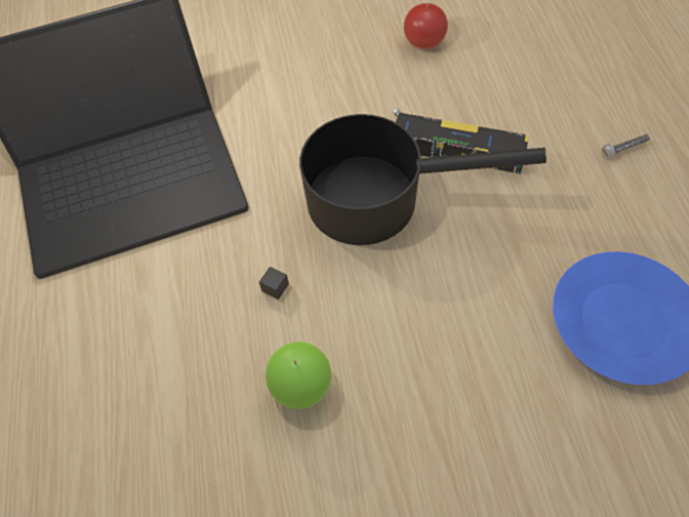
Question: Measure how far the cube seen at (274,282) and the plate seen at (630,318) are from each other. Use a full sentence.
Answer: From the cube seen at (274,282) to the plate seen at (630,318) it is 18.8 inches.

Question: Give me the direct distance from the box seen at (460,137) to point (62,95). Use a full sentence.
Answer: Measured in 3D, the distance from the box seen at (460,137) to point (62,95) is 24.0 inches.

Question: Straight-line distance, point (328,439) to the bolt seen at (611,150)? Use a full sentence.
Answer: Point (328,439) and the bolt seen at (611,150) sit about 23.8 inches from each other.

Question: How far does the box seen at (460,137) lie from the point of view of this shot? Use a full sentence.
Answer: The box seen at (460,137) sits 40.9 inches from the camera.

